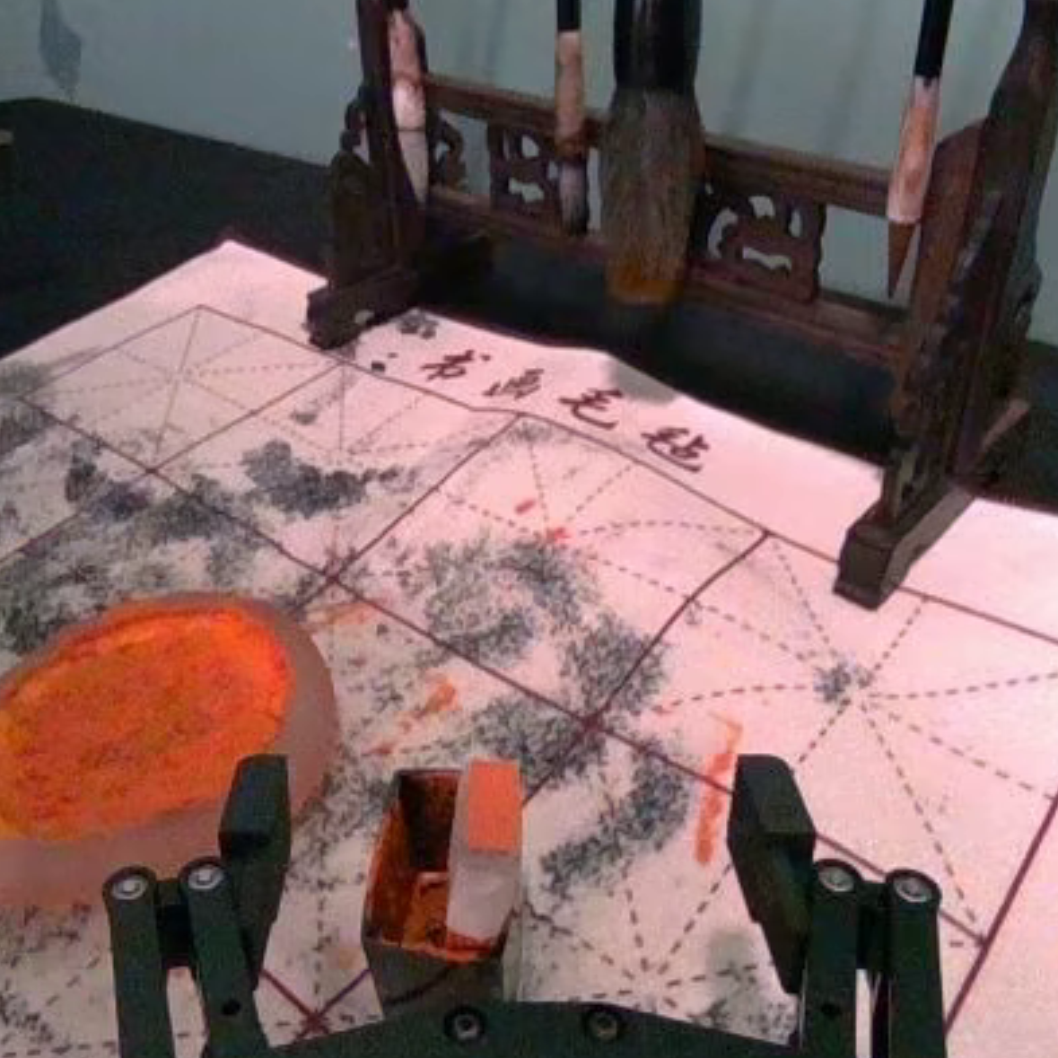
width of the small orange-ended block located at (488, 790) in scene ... 1 cm
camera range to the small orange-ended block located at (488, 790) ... 17 cm
